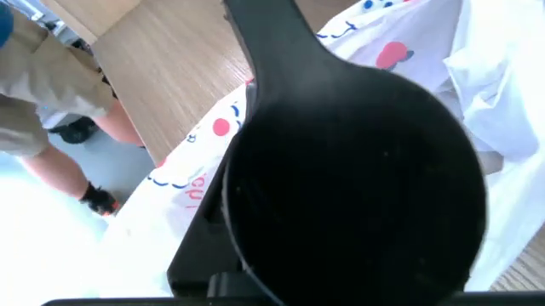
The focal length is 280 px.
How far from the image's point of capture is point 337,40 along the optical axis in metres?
0.212

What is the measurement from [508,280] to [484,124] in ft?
0.379

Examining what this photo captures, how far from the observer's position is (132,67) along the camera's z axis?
457 mm

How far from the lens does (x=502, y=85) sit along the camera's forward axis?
0.628 feet

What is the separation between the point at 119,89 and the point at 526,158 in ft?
1.631

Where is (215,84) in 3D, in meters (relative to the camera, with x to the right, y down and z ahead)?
(-0.076, -0.093, 0.381)

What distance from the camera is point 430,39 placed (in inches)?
8.72

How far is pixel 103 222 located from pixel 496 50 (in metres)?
1.408

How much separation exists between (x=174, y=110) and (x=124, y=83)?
13.0cm

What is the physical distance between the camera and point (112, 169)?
4.461 feet

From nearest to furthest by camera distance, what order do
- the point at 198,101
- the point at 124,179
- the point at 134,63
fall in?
the point at 198,101
the point at 134,63
the point at 124,179

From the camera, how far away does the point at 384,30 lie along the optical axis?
0.221 m

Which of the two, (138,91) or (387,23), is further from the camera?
(138,91)

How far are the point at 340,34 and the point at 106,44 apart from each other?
1.589ft

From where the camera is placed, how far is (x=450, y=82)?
0.753ft

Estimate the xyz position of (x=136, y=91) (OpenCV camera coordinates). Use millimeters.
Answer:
(-206, -94, 426)

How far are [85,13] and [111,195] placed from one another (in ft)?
3.251

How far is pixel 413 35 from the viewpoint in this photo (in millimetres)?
226

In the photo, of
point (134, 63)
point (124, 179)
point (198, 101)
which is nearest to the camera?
point (198, 101)

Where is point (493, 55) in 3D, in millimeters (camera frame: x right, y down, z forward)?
(153, -67, 191)

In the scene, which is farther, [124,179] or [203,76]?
[124,179]

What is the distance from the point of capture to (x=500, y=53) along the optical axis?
18.8 cm

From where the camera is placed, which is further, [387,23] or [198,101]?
[198,101]
